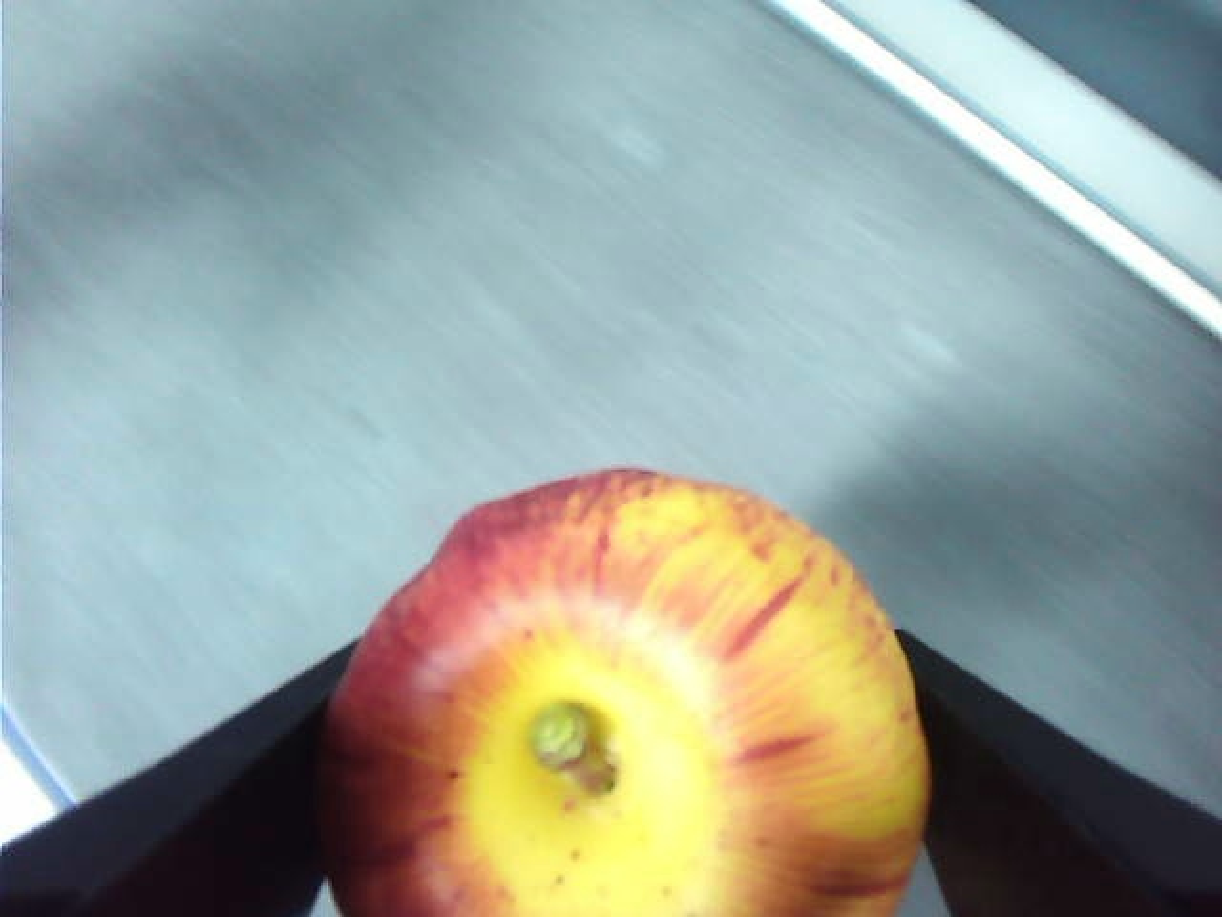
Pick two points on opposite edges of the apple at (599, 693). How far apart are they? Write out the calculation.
Physical span ≈ 6.2 cm
Opposite edges: (337, 693), (913, 693)
Span in the image = 913 - 337 = 576 px
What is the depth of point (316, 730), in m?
0.099
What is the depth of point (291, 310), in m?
0.305
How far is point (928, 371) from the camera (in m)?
0.274
